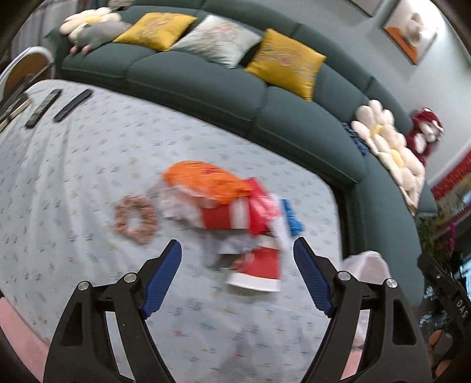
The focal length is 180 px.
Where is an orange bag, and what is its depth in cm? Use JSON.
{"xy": [203, 179], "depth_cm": 25.6}
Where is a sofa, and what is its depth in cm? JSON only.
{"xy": [205, 79], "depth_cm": 71.6}
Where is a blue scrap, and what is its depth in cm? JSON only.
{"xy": [291, 218], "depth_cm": 35.2}
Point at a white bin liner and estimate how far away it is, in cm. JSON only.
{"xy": [367, 262], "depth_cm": 39.8}
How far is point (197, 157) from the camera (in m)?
0.374
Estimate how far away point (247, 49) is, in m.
0.867
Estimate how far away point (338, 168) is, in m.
0.843
